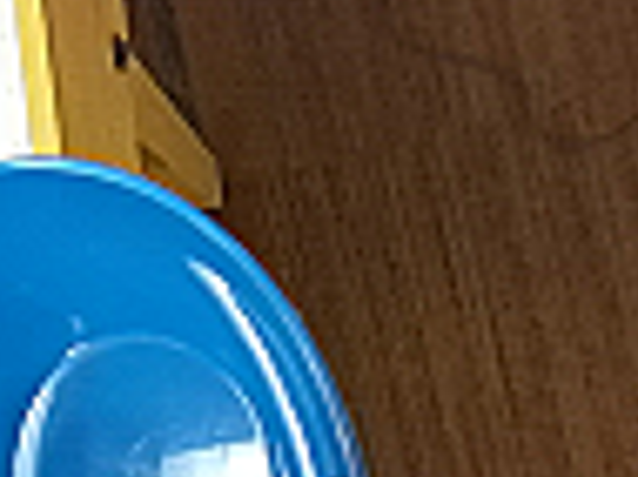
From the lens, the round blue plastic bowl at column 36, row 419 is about 20.5 cm away.
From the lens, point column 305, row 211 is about 103.3 cm away.
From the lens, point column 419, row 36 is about 102.6 cm away.
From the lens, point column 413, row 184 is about 102.8 cm away.
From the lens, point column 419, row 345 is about 103.3 cm away.
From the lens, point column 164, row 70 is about 103.7 cm away.
